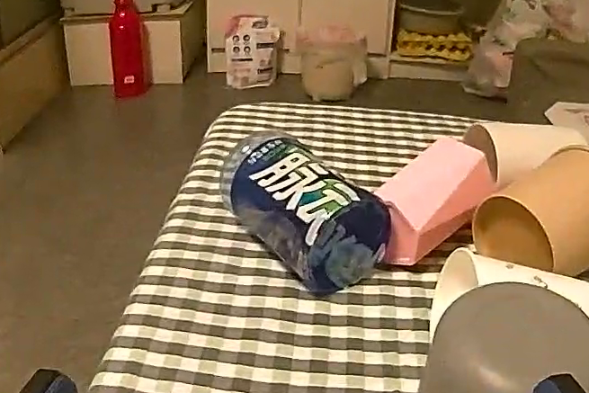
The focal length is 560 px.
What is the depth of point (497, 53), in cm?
196.2
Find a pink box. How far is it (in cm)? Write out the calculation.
Location: (445, 183)
Opposite edges: (401, 170), (454, 231)
Size in pixels = sqrt((454 - 401)^2 + (231 - 170)^2) = 81 px
Physical size ≈ 5.6 cm
Depth = focal length * physical size / size in pixels = 560 * 5.6 / 81 = 38.7 cm
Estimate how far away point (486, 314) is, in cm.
19.2
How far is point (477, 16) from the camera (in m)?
2.167
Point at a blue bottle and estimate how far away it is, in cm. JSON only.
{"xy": [325, 227], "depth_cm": 31.2}
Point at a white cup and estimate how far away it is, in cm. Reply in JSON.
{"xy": [475, 268], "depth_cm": 28.2}
